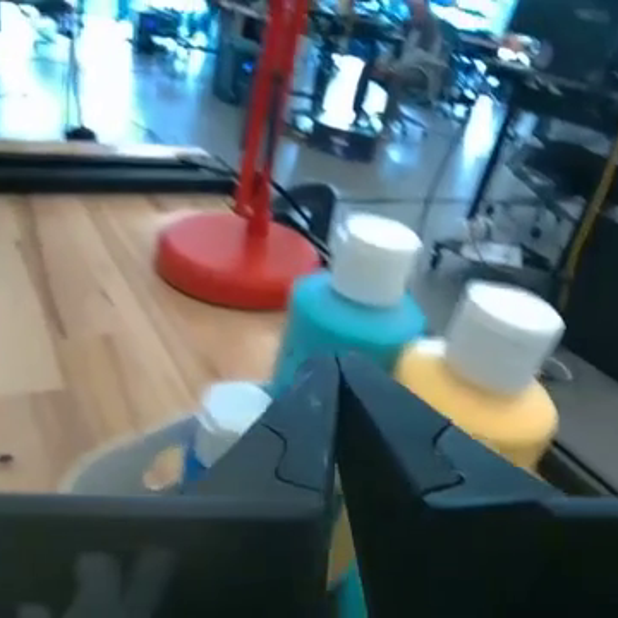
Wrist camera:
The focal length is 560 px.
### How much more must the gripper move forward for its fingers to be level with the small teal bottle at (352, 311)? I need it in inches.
~3.1 in

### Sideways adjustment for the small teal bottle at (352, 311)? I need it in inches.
right by 0.4 in

